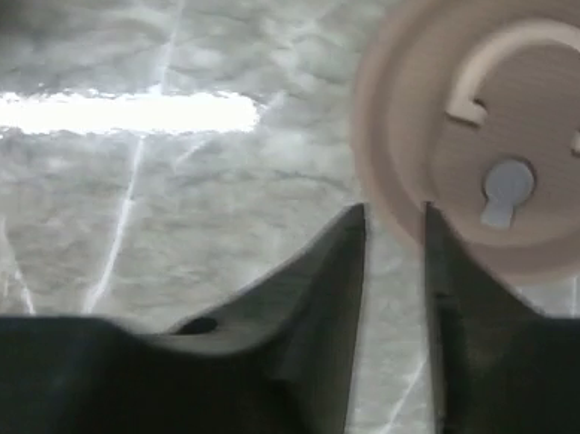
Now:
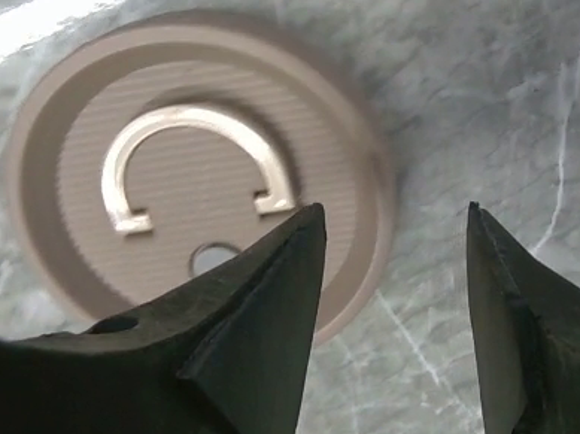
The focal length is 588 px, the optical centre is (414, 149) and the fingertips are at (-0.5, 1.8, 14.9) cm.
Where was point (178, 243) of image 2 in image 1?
[491, 144]
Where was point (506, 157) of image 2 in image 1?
out of view
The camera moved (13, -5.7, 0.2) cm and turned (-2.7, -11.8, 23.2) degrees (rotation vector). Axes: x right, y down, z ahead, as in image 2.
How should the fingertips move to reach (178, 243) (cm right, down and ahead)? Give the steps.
Match in image 1: (491, 144)
Lens distortion: small
Corrected for the turn = (491, 144) rotated by (2.7, 11.8, -23.2) degrees = (602, 59)
Shift in x = 602 - 178 = 424 px
Pixels from centre = 602 - 414 = 188 px
Depth = (focal length * move right - pixels from centre * move ahead) / shift = (588 * 13 - 188 * 0.2) / 424 = (7644 - 37.6) / 424 = 7606.4 / 424 = 17.9 cm
Right of the camera = (x - centre x) * depth / focal length = (178 - 414) * 17.9 / 588 = -7.2 cm
Down from the camera = (y - centre y) * depth / focal length = (243 - 149) * 17.9 / 588 = 2.9 cm
Offset = (right, down, depth) - fingertips = (-7.2, 2.9, 17.9) - (-0.5, 1.8, 14.9) = (-6.7, 1.1, 3.0) cm
Between the fingers? no
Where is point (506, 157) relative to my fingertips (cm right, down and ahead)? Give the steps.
Match in image 1: out of view, so can't triangulate
Depth ~ 19.2 cm
Right of the camera = (x - centre x) * depth / focal length = (506 - 414) * 19.2 / 588 = 3.0 cm
Down from the camera = (y - centre y) * depth / focal length = (157 - 149) * 19.2 / 588 = 0.3 cm
Offset = (right, down, depth) - fingertips = (3.0, 0.3, 19.2) - (-0.5, 1.8, 14.9) = (3.5, -1.5, 4.3) cm
Between the fingers? no
